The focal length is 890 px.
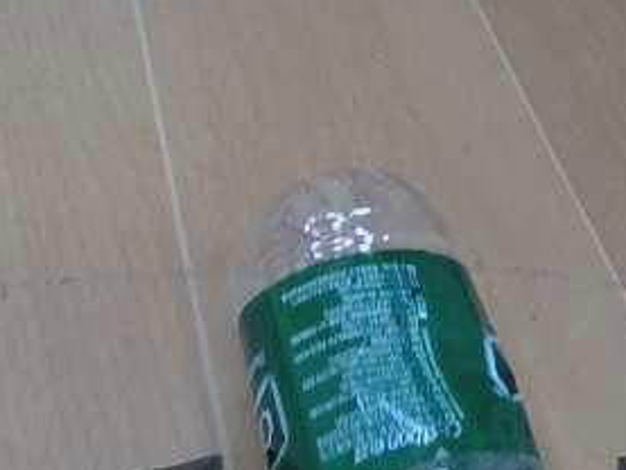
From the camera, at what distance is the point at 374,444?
17.5 centimetres

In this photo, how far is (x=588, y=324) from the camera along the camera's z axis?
277mm

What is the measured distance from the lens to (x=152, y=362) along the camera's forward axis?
24.1 centimetres

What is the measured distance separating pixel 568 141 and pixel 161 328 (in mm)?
172

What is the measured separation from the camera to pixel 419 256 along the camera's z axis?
20.5 cm

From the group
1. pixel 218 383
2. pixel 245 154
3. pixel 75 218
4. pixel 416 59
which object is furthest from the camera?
pixel 416 59

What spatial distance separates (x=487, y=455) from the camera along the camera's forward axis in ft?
0.573

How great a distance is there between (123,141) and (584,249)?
0.157 m

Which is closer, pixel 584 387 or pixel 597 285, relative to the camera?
pixel 584 387

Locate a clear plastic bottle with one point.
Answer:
(376, 378)

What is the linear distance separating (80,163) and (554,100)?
181 millimetres

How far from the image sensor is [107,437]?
225 millimetres

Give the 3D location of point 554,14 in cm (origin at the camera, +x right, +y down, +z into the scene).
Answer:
(10.5, -9.5, 37.9)

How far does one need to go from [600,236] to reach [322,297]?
144mm

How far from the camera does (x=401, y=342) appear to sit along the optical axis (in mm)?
187

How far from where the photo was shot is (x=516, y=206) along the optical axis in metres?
0.303

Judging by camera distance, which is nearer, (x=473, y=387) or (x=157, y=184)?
(x=473, y=387)

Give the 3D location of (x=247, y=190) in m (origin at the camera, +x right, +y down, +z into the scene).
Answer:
(-0.021, -0.014, 0.285)
